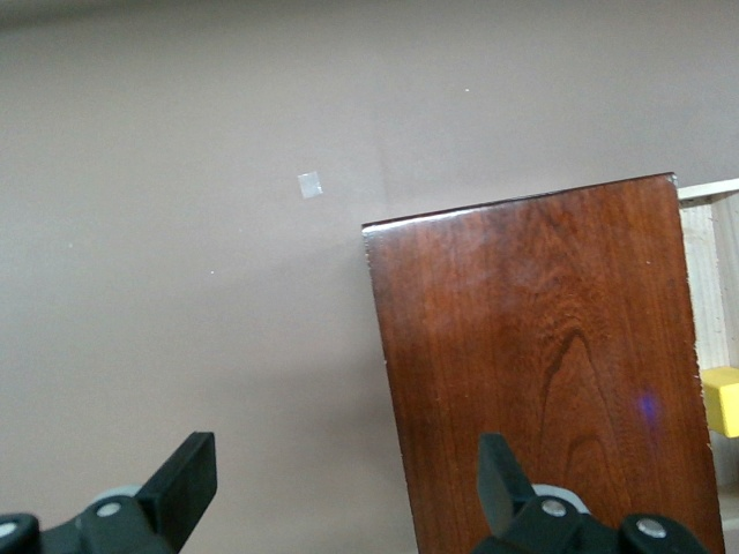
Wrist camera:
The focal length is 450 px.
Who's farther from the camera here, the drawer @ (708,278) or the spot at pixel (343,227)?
the spot at pixel (343,227)
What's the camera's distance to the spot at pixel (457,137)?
560 mm
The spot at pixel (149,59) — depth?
553 mm
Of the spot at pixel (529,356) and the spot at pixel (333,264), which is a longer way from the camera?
the spot at pixel (333,264)
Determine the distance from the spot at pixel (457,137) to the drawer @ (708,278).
314 mm
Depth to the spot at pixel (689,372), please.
366 mm
